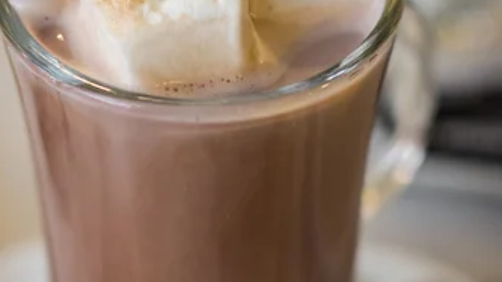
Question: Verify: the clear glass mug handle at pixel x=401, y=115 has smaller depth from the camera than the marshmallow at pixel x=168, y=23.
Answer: No

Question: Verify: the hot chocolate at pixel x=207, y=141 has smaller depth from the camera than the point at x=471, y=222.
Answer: Yes

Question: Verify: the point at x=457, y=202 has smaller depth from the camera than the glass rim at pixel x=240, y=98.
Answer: No

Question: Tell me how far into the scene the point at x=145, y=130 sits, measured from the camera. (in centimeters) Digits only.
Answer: 29.3

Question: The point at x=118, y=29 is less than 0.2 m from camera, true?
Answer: No

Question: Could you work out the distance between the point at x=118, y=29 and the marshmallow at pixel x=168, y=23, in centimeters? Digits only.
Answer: 0.9

